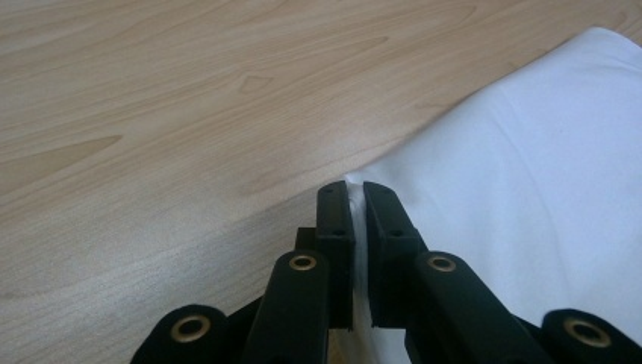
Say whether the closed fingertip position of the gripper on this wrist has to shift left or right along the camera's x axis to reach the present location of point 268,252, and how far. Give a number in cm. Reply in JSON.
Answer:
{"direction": "left", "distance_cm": 3.2}

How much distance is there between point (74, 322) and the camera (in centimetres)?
11.7

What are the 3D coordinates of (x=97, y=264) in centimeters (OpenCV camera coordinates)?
(-8.8, 3.2, 12.8)

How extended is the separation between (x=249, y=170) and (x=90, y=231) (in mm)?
70

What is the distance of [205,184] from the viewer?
15.1cm

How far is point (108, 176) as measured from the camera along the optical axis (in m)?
0.145

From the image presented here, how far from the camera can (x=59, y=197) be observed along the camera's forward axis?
13.7 centimetres

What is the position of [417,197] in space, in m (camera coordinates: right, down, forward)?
(0.047, 0.008, 0.161)

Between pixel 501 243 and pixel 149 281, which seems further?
pixel 501 243

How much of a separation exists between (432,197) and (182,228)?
0.117 m

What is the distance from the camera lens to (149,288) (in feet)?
0.416

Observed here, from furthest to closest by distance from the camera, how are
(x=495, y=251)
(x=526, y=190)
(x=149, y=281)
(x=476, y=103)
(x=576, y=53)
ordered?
(x=576, y=53), (x=476, y=103), (x=526, y=190), (x=495, y=251), (x=149, y=281)

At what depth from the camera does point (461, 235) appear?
0.511 ft

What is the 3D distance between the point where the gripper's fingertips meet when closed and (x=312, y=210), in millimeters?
43

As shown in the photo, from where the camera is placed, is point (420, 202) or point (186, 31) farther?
point (186, 31)

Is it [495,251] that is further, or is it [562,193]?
[562,193]

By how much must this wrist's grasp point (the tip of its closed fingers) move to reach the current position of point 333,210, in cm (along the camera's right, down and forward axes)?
(-0.6, 0.0, -2.2)

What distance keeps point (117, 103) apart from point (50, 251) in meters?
0.076

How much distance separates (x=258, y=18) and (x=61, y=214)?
0.516 feet

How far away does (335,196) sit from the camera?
0.102 metres

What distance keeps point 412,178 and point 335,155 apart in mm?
41

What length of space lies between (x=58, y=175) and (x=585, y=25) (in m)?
0.392

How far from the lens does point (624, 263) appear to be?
169 millimetres

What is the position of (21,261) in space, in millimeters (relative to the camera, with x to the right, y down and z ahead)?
(-113, 30, 124)

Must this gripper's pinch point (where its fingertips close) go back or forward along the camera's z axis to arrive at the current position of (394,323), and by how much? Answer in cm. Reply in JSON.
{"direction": "back", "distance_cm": 3.4}

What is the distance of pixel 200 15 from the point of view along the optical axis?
205 mm

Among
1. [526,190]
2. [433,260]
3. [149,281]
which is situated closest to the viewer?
[433,260]
